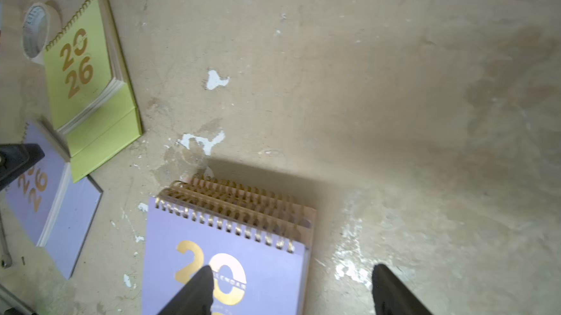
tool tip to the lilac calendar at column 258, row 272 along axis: 4.3 centimeters.
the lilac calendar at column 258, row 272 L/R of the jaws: Left.
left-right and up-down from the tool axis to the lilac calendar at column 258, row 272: Left by 2.5 centimeters / down by 5.4 centimeters.
